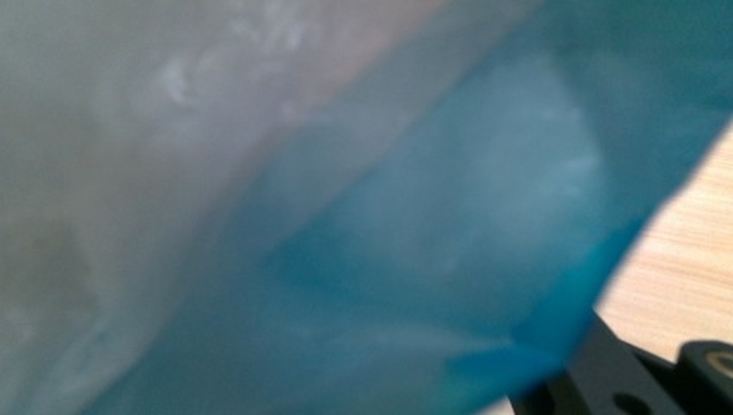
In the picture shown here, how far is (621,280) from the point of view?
7.54 inches

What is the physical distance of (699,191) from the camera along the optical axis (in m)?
0.229

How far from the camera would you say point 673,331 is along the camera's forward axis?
0.564 ft

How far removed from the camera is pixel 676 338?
0.557 ft

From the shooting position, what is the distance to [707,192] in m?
0.228

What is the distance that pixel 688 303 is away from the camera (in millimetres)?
181

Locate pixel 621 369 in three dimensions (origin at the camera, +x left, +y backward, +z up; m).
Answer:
(-0.040, -0.058, -0.025)

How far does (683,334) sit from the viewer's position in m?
0.171

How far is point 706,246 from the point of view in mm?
202

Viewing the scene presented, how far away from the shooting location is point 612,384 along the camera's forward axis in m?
0.055

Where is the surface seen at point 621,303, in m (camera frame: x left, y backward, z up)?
(-0.126, -0.183, -0.047)
